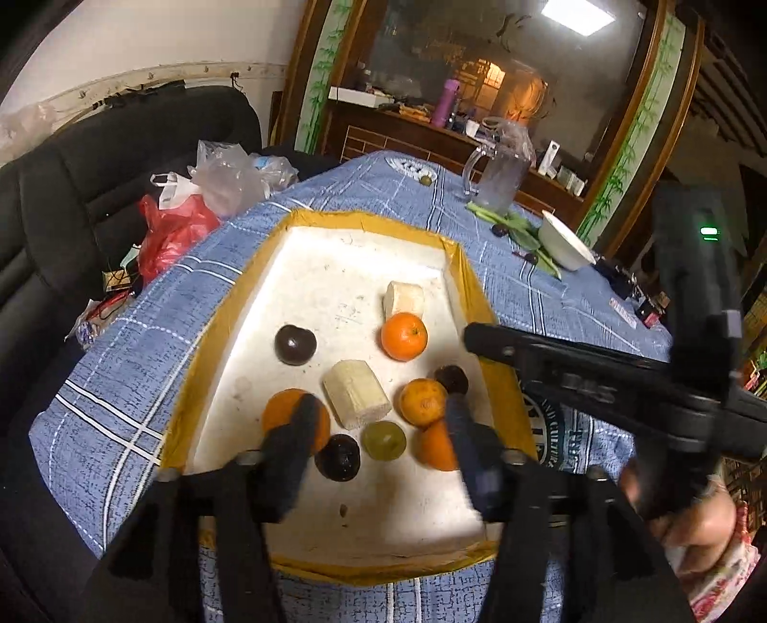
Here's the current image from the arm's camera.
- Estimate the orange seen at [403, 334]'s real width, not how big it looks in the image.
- 35 millimeters
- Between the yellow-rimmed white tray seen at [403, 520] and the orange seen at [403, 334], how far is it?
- 126 millimeters
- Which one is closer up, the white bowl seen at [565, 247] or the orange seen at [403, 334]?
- the orange
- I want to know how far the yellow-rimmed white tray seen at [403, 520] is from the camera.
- 141 millimeters
